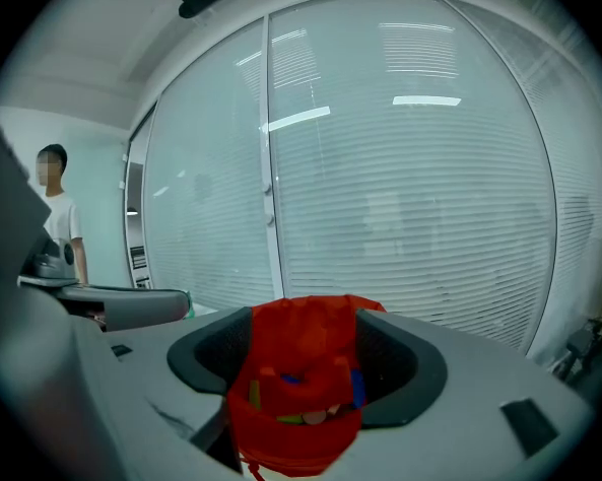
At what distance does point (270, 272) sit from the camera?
476mm

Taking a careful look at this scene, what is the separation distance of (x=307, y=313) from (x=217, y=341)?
131mm

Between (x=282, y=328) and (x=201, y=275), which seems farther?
(x=201, y=275)

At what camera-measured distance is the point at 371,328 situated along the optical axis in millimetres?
85

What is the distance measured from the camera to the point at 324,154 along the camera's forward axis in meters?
0.375

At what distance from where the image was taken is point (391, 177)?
327mm

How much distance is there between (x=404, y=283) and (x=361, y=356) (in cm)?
33.7

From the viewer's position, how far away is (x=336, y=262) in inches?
15.76

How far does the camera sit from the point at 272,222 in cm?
43.7

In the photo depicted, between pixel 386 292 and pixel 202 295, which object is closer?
pixel 386 292

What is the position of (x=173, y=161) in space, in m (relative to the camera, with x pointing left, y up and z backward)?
(0.672, 0.402, -0.609)

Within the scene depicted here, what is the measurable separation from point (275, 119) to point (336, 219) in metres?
0.378

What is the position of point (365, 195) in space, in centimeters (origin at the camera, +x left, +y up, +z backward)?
(-16.2, 11.2, -35.5)

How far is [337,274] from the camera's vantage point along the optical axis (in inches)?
15.88

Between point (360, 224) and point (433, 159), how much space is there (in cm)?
25.9

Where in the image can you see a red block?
(302, 380)

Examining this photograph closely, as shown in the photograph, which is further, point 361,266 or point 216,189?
point 216,189

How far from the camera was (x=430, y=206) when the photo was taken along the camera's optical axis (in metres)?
0.302
